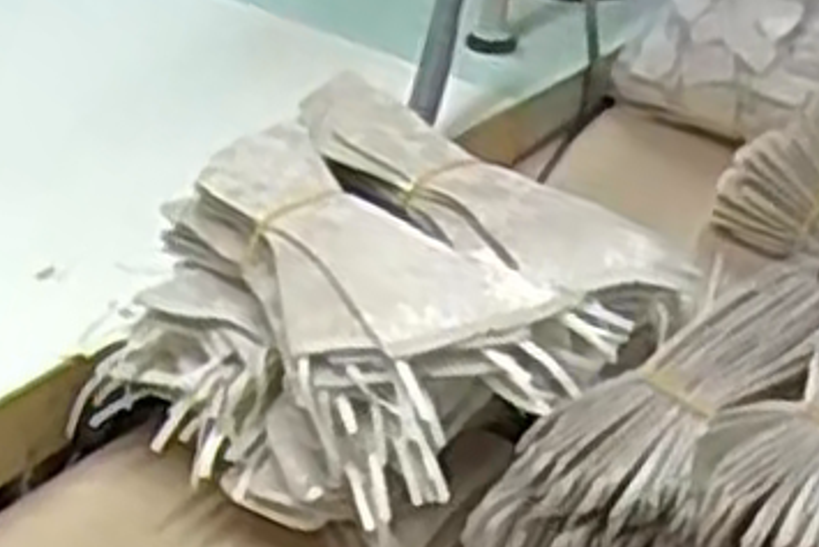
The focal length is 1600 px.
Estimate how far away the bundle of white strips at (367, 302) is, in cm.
62.3
